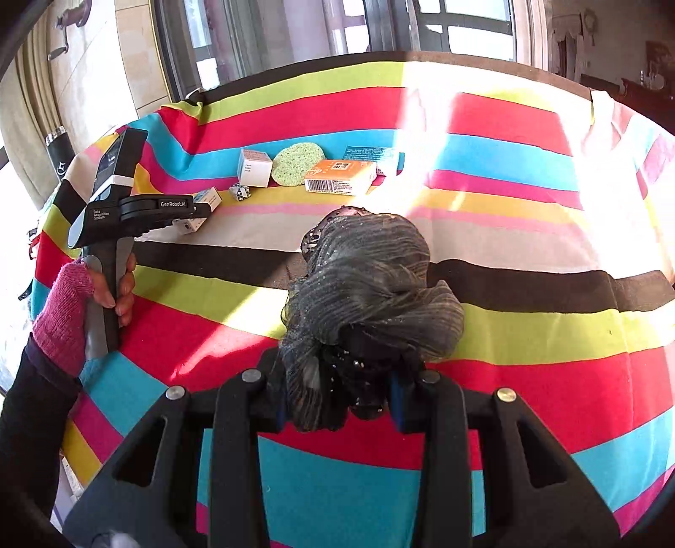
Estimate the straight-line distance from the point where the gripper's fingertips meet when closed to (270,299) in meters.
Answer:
0.090

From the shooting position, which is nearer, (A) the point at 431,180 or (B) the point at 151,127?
(A) the point at 431,180

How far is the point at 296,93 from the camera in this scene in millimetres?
342

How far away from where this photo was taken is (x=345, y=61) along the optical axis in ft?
0.984

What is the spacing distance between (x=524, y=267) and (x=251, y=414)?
22.3 cm

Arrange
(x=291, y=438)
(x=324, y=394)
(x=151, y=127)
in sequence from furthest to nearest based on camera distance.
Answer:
(x=151, y=127), (x=291, y=438), (x=324, y=394)

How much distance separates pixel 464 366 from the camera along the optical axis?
135mm

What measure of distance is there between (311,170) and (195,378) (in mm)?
252

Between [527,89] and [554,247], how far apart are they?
24.6cm

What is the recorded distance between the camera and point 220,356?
0.165m

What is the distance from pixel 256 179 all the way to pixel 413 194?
206 millimetres

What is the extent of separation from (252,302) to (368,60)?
353mm

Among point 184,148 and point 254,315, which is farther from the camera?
point 184,148

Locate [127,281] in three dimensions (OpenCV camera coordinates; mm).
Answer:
(-201, 18, 182)

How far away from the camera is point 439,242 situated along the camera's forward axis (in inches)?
8.67

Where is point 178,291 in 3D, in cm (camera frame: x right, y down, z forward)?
(-16.0, 3.0, 21.8)

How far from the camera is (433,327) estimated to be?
8.8 centimetres

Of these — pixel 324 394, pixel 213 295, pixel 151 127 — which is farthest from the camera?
pixel 151 127

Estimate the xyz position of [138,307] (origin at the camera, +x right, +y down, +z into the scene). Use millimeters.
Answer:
(-214, 48, 210)

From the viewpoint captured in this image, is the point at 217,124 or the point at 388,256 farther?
the point at 217,124

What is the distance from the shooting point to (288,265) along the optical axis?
0.735ft

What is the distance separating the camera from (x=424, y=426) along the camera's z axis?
0.215 feet

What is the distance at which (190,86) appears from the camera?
46.0 centimetres

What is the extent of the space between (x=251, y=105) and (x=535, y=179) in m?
0.467

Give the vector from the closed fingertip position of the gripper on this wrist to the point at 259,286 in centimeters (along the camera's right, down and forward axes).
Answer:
(-7.0, -1.6, 8.2)

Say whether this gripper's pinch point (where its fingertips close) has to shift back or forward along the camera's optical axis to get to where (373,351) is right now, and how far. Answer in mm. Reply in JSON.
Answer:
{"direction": "back", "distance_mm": 41}

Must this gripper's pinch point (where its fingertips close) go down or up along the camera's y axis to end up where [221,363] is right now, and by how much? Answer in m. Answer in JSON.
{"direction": "down", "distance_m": 0.036}
